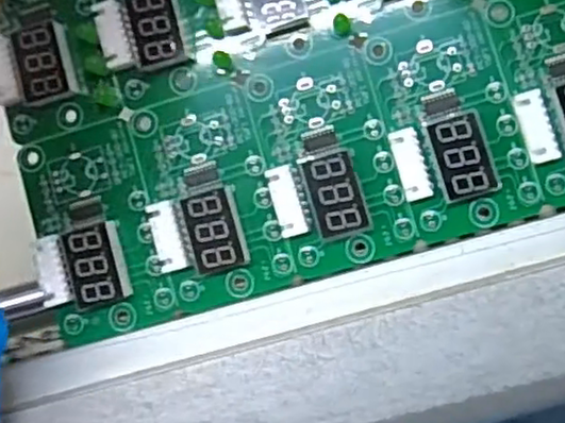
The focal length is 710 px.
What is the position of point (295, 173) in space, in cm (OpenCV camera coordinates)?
(0.4, -1.1, 20.4)

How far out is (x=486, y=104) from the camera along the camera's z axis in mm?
201

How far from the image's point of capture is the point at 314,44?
207mm

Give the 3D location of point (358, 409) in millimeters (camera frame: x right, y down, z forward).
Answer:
(21, 53, 199)

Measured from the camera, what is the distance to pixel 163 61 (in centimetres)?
20.8

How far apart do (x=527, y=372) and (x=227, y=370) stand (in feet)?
0.263

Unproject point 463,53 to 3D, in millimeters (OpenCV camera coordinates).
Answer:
(53, -46, 202)

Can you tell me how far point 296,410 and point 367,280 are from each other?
0.131 feet

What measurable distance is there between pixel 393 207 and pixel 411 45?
0.157ft

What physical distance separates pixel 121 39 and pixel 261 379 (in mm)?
106

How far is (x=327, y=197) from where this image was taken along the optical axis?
0.202 metres

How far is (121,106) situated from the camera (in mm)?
217

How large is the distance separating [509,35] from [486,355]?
0.090m

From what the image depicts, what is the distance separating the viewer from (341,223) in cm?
20.2

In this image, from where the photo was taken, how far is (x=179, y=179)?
0.704 feet

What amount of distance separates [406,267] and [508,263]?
0.028 meters

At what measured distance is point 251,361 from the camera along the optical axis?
0.202m

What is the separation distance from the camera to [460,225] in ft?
0.672
